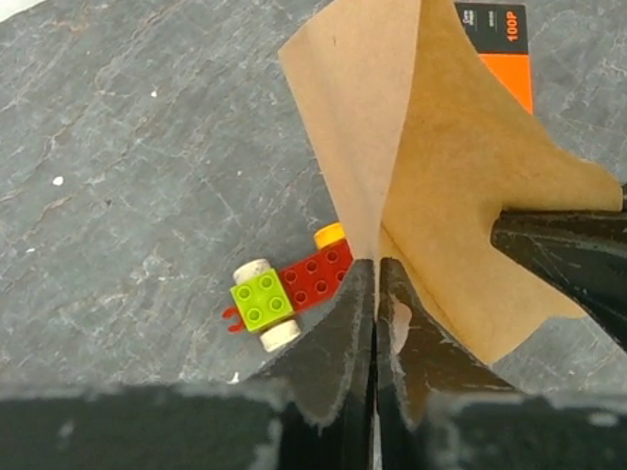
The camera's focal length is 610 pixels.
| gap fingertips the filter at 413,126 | 0.04 m. |
